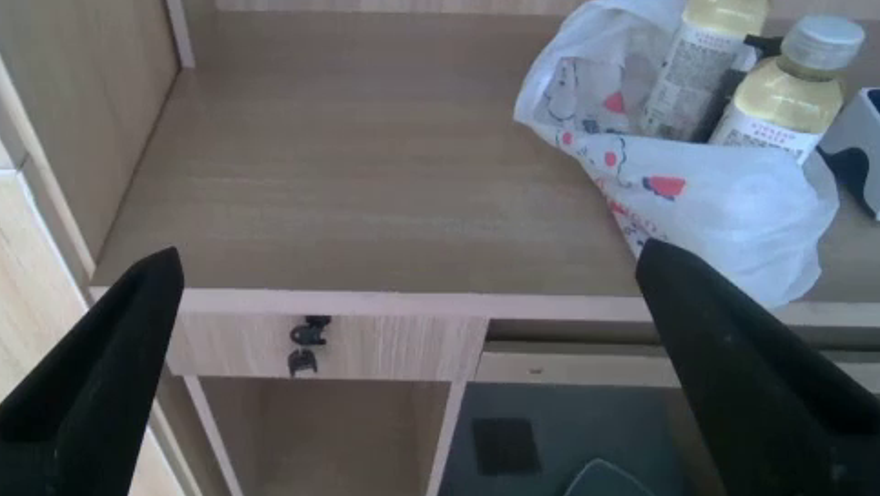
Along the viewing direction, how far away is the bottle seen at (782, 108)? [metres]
0.390

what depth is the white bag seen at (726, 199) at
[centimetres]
39.3

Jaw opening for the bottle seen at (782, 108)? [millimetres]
59

